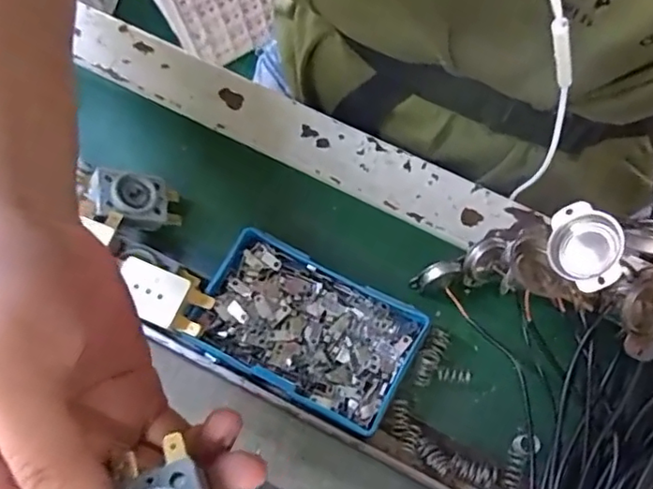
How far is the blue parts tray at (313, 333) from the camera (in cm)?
31.6
